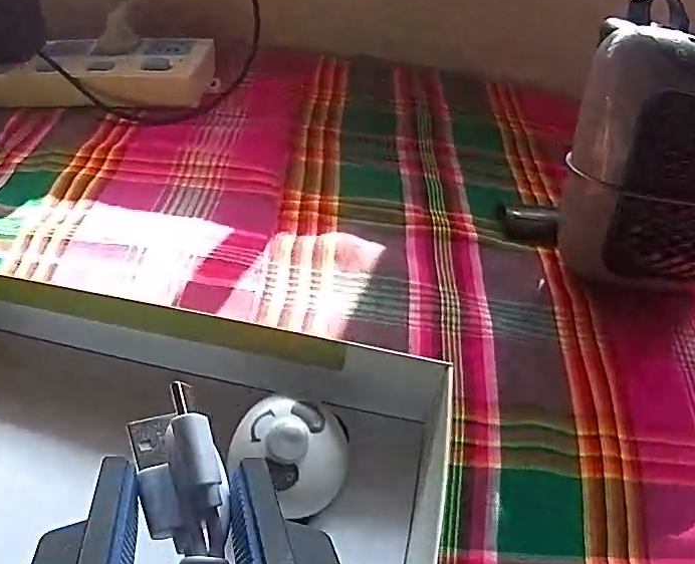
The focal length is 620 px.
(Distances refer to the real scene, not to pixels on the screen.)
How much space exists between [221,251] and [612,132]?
0.638 ft

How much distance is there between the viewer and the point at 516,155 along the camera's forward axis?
0.407 metres

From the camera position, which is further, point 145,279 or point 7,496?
point 145,279

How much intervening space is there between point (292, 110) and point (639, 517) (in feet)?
1.067

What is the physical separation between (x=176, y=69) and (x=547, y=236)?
26.1 cm

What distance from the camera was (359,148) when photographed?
0.385 m

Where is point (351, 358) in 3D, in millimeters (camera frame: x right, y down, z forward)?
(1, 26, 215)

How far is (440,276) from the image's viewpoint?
30.1cm

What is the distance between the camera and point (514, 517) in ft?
0.694

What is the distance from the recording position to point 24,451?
0.198 m

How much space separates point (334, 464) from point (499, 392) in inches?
3.46

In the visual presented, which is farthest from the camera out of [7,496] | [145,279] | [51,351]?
[145,279]

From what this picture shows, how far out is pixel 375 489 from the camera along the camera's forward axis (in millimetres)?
209

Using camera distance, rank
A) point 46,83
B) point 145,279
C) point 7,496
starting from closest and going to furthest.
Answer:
point 7,496 < point 145,279 < point 46,83

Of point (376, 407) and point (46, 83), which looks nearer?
point (376, 407)

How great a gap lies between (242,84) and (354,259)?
20.6 centimetres

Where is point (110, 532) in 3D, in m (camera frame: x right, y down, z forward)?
(-0.036, 0.040, 0.086)

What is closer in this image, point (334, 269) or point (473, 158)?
point (334, 269)

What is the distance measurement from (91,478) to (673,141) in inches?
11.08

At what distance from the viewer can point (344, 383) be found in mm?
223

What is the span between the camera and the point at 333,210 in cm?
33.0

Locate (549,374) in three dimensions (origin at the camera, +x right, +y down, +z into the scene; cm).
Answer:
(9.2, 3.9, 26.5)

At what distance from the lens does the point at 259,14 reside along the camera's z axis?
1.576 feet
